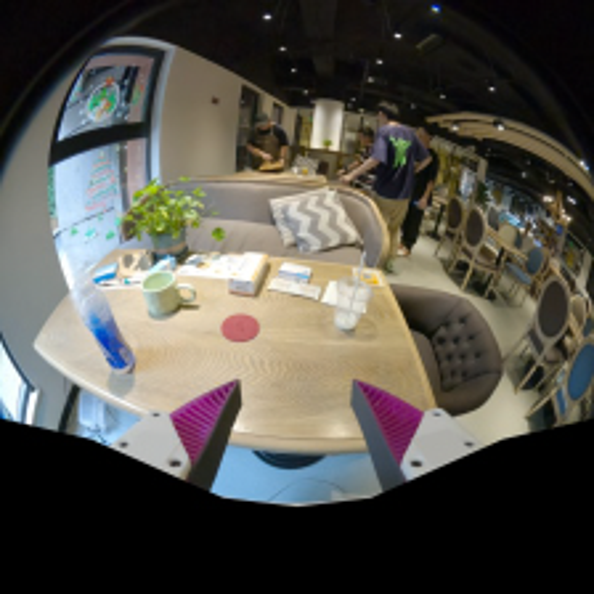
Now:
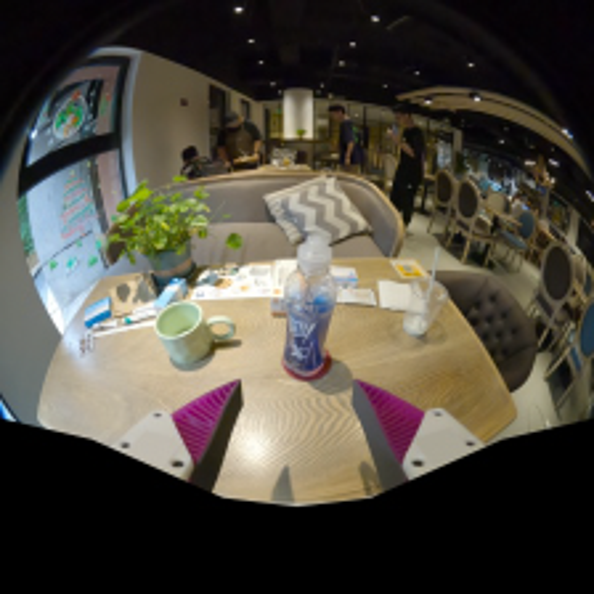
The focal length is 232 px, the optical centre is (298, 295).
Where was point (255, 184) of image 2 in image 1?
[264, 188]
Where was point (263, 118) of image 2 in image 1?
[295, 124]
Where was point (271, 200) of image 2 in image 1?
[275, 204]
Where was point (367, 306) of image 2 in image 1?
[308, 298]
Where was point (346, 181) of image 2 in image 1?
[345, 195]
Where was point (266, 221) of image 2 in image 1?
[268, 223]
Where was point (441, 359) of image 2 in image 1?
[360, 353]
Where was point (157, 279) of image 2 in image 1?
[156, 255]
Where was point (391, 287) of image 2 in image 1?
[338, 287]
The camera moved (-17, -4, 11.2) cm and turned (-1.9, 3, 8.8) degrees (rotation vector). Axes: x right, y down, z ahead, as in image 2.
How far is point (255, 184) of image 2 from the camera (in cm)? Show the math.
In image 1: (264, 188)
Lens distortion: too large to triangulate
Estimated depth ≈ 138.7 cm
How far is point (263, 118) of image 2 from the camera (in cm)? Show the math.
In image 1: (295, 124)
Lens distortion: too large to triangulate
Estimated depth ≈ 466.8 cm
